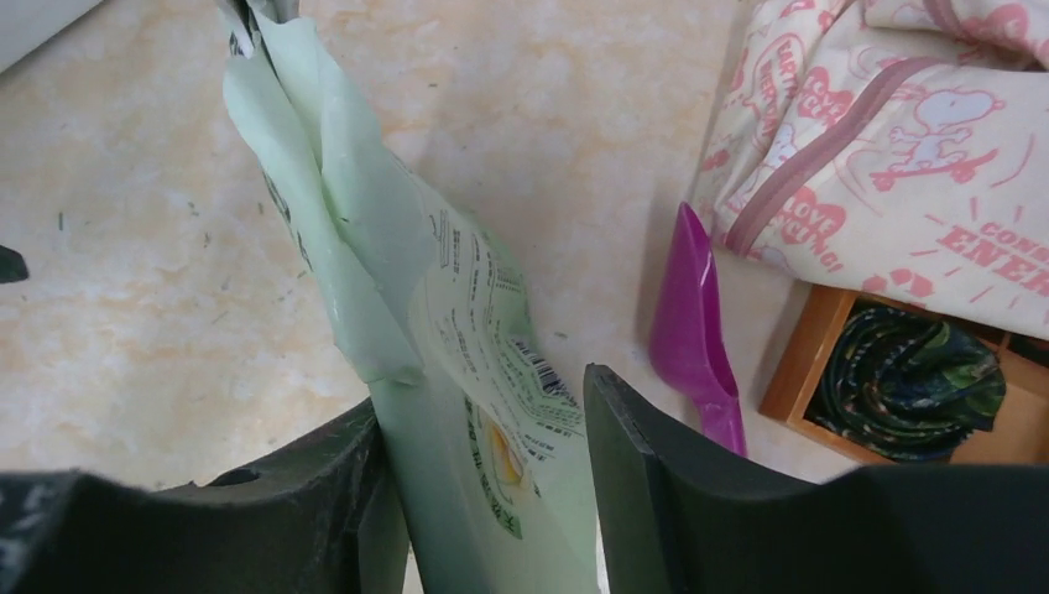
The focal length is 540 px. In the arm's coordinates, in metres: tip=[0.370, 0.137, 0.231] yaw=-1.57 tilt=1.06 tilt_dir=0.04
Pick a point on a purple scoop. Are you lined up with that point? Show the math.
Purple scoop: pixel (687, 347)
Spot straight below the gripper: (535, 390)
Gap right in the picture ≈ 0.089 m
Gap up in the picture ≈ 0.024 m
Picture right, in the arm's axes = (cos(yaw), sin(yaw)) = (cos(-1.57), sin(-1.57)) = (0.001, -1.000)
Picture up, in the arm's axes = (-sin(yaw), cos(yaw)) = (1.000, 0.001)
Move = gap right × picture right + gap up × picture up = 0.089 × (0.001, -1.000) + 0.024 × (1.000, 0.001) = (0.024, -0.089) m
Goal = tip + move = (0.370, 0.137) + (0.024, -0.089) = (0.394, 0.048) m
Distance to move = √(0.024² + (-0.089)²) = 0.092 m
Lined up (within 0.02 m)? 0.092 ≥ 0.02, so no
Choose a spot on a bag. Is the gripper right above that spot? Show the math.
Bag: pixel (872, 178)
Spot straight below the gripper: (535, 390)
Gap right in the picture ≈ 0.171 m
Gap up in the picture ≈ 0.101 m
Picture right, in the arm's axes = (cos(yaw), sin(yaw)) = (cos(-1.57), sin(-1.57)) = (0.001, -1.000)
Picture up, in the arm's axes = (-sin(yaw), cos(yaw)) = (1.000, 0.001)
Move = gap right × picture right + gap up × picture up = 0.171 × (0.001, -1.000) + 0.101 × (1.000, 0.001) = (0.101, -0.171) m
Goal = tip + move = (0.370, 0.137) + (0.101, -0.171) = (0.471, -0.034) m
Distance to move = √(0.101² + (-0.171)²) = 0.199 m
Lined up (within 0.02 m)? 0.199 ≥ 0.02, so no
